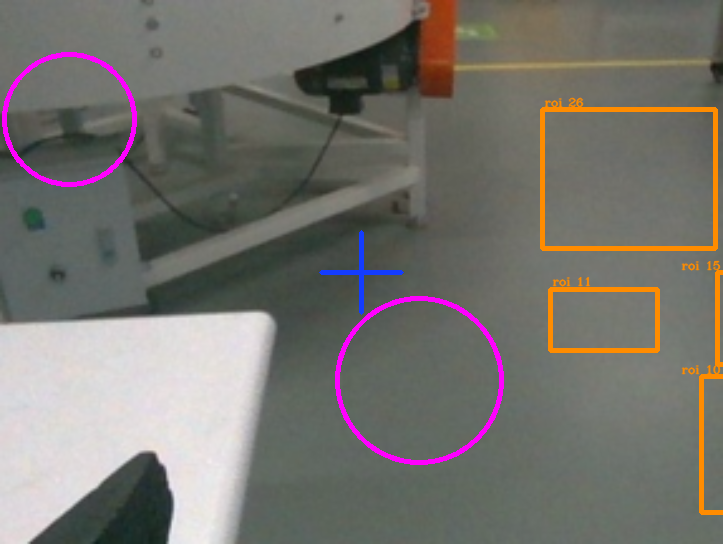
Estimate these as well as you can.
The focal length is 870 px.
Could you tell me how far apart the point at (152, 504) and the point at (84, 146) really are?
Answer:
Approx. 1.712 m
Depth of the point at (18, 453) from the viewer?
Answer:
Approx. 0.501 m
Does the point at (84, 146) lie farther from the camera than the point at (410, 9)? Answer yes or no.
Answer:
No
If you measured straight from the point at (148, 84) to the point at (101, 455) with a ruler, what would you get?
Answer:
Approx. 1.161 m
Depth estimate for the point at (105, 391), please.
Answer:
Approx. 0.545 m
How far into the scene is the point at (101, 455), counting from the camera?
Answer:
Approx. 0.493 m
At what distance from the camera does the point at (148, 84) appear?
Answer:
Approx. 1.548 m
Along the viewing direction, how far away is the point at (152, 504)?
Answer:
Approx. 0.097 m
